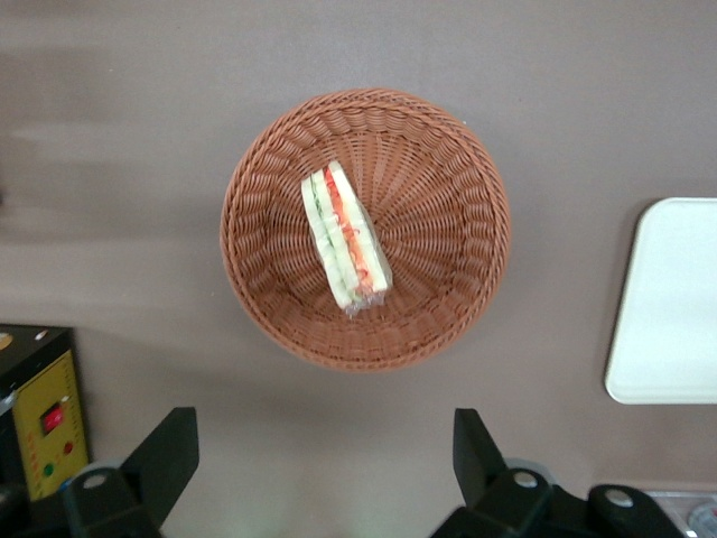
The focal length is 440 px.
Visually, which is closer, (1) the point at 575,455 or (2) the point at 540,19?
(2) the point at 540,19

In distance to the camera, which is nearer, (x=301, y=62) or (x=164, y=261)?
(x=301, y=62)

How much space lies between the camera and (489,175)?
420 mm

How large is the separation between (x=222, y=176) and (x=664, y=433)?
0.66m

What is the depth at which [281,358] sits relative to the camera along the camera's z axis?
0.54 m

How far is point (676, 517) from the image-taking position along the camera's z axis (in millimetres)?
627

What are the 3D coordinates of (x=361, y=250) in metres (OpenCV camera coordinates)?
(0.000, -0.022, 0.389)

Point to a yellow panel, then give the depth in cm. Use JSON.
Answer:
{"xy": [46, 419], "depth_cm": 47.4}

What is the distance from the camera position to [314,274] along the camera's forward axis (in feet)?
1.62

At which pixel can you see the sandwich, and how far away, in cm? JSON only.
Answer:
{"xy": [342, 239], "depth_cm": 39.7}

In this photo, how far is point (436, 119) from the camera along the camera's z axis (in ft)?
1.32

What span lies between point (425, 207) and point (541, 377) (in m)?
0.28

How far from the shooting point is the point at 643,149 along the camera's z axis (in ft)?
1.55

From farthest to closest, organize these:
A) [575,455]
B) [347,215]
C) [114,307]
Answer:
[575,455]
[114,307]
[347,215]

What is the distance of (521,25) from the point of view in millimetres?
434

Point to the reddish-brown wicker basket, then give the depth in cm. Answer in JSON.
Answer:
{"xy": [448, 224], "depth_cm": 48.0}

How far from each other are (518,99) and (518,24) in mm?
71

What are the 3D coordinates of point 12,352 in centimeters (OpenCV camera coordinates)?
(-36.4, 8.1, 45.1)

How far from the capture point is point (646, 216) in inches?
19.30

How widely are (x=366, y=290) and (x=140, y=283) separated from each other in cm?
29.4

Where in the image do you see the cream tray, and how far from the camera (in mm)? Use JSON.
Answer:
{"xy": [672, 303], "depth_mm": 528}
